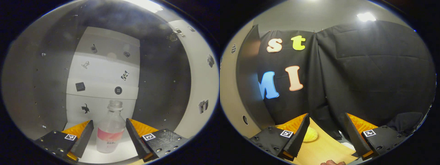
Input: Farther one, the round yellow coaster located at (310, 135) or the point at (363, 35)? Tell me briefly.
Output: The point at (363, 35) is further away.
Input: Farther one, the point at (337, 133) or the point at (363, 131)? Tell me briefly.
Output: The point at (337, 133) is further away.
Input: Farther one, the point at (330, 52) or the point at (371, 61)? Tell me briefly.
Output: The point at (330, 52) is further away.
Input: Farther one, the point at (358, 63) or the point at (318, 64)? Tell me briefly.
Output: The point at (318, 64) is further away.
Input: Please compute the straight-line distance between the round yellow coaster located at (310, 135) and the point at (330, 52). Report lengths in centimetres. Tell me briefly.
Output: Around 88.6 centimetres.
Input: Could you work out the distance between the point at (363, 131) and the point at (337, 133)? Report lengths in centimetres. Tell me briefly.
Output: I get 106.3 centimetres.
